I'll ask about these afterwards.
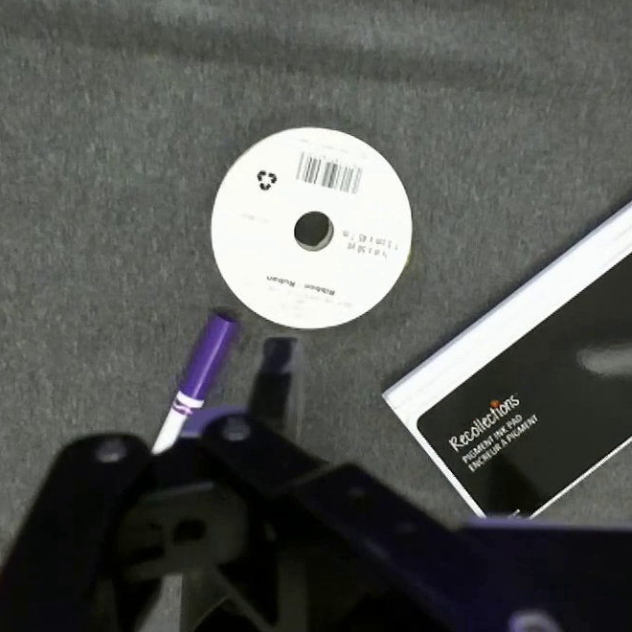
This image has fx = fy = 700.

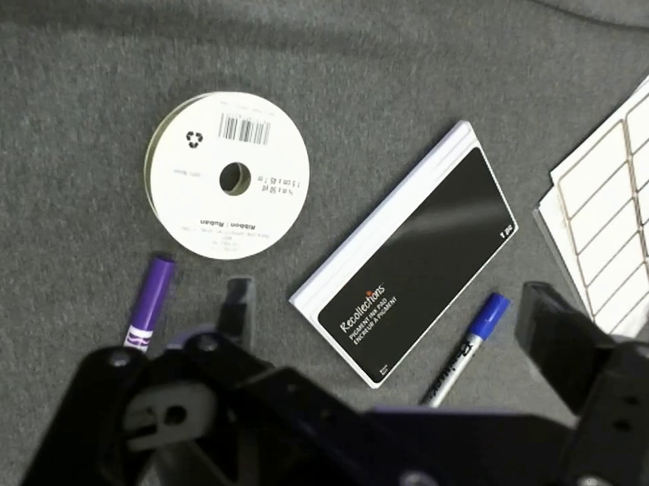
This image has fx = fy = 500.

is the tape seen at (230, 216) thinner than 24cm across yes
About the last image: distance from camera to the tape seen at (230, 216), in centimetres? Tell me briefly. Relative to the camera, the tape seen at (230, 216) sits at a depth of 30.6cm.
